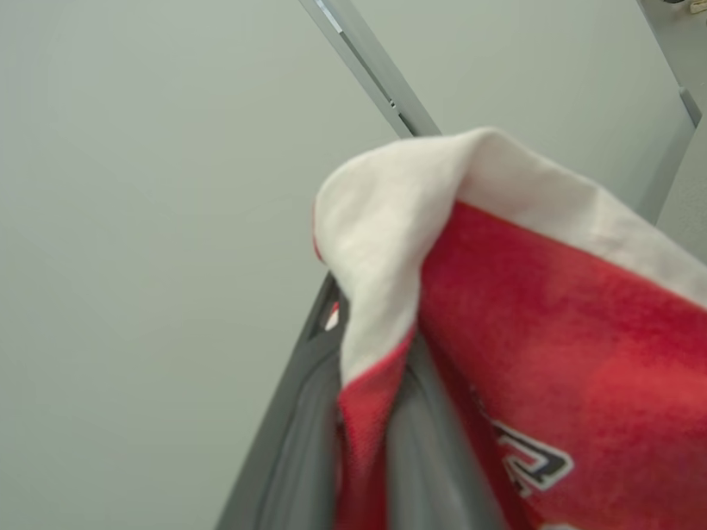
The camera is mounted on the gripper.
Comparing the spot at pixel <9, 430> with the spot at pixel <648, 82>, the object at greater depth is the spot at pixel <648, 82>.
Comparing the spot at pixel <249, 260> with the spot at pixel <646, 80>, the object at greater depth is the spot at pixel <646, 80>.
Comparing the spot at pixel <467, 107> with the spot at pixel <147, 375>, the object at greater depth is the spot at pixel <467, 107>.
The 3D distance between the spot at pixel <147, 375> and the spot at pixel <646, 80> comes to 136 cm.
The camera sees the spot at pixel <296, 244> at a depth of 60 cm.
